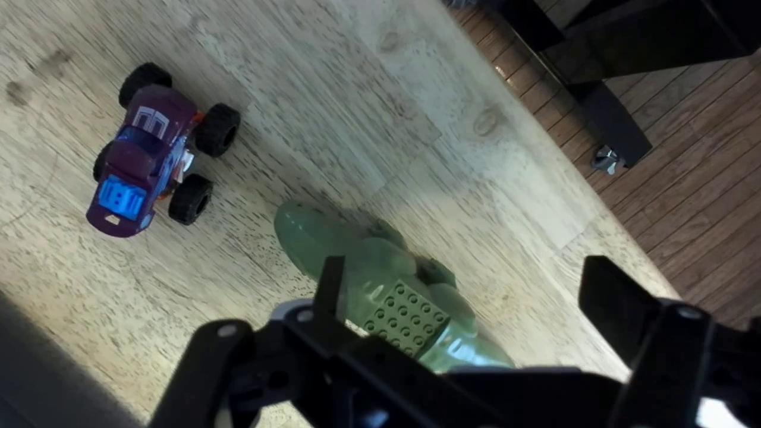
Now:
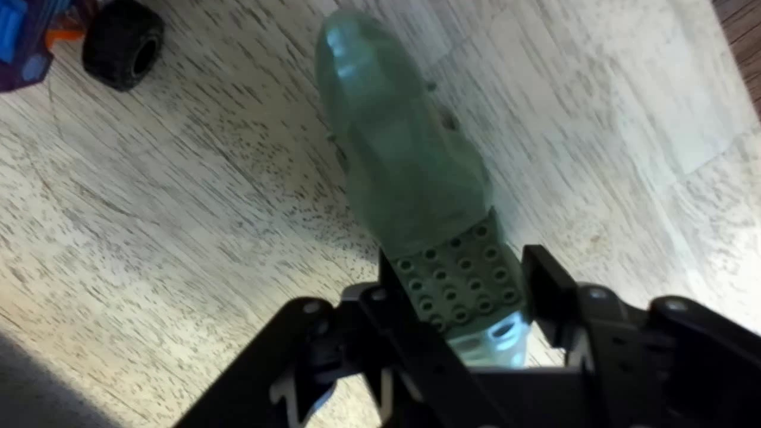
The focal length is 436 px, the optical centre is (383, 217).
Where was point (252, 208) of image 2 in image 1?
[267, 289]
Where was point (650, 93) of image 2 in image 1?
[521, 199]
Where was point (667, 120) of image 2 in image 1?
[537, 215]
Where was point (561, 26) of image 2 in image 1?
[454, 164]
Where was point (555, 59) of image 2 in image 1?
[453, 183]
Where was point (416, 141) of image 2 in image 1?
[355, 247]
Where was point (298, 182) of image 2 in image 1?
[296, 270]
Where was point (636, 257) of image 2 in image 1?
[538, 309]
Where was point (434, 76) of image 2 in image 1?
[378, 199]
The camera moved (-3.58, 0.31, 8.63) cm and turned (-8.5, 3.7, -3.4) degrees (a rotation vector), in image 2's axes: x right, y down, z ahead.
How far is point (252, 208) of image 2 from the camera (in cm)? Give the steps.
Match in image 1: (267, 289)
Lens distortion: small
With the camera's turn undone = (267, 289) rotated by (8.5, -3.7, 3.4) degrees = (236, 217)
Shift in x = 236 - 252 = -16 px
Pixels from centre = 236 - 383 = -147 px
Depth = (focal length * move right - pixels from centre * move ahead) / shift = (436 * (-3.58) - (-147) * 8.63) / (-16) = (-1560.88 - (-1268.61)) / (-16) = -292.27 / (-16) = 18.3 cm
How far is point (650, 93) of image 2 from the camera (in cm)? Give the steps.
Match in image 1: (521, 199)
Lens distortion: small
With the camera's turn undone = (521, 199) rotated by (8.5, -3.7, 3.4) degrees = (495, 142)
Shift in x = 495 - 650 = -155 px
Pixels from centre = 495 - 383 = 112 px
Depth = (focal length * move right - pixels from centre * move ahead) / shift = (436 * (-3.58) - 112 * 8.63) / (-155) = (-1560.88 - 966.56) / (-155) = -2527.44 / (-155) = 16.3 cm
